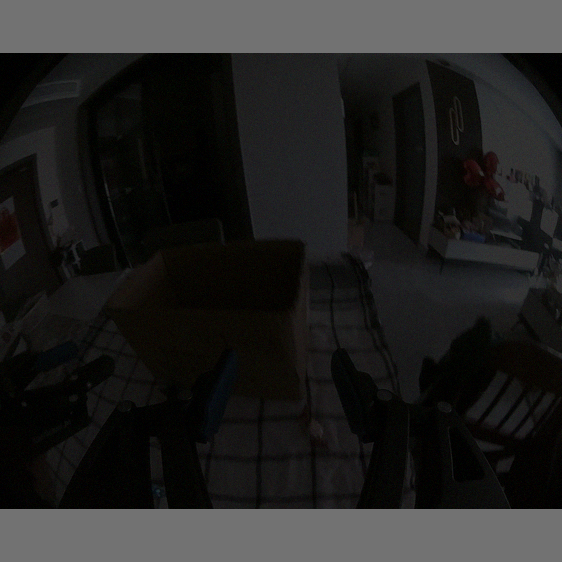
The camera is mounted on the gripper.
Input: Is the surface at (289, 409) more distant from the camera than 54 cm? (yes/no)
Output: No.
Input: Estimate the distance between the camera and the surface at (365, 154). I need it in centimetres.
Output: Around 303.3 cm.
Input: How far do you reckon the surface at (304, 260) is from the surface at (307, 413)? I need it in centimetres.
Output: Around 17.1 cm.
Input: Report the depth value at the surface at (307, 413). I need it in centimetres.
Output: Around 22.2 cm.
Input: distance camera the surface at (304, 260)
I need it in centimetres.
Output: Around 22.0 cm.
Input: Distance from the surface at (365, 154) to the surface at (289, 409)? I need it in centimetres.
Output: Around 407.5 cm.
